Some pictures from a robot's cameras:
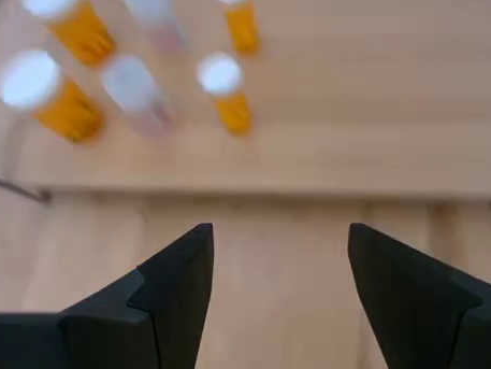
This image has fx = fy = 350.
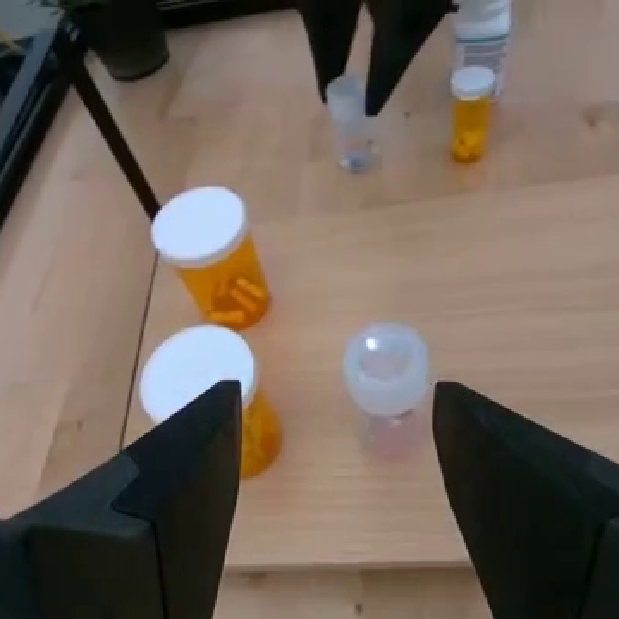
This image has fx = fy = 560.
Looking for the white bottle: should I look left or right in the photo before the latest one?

Left.

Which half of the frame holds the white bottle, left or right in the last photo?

Right.

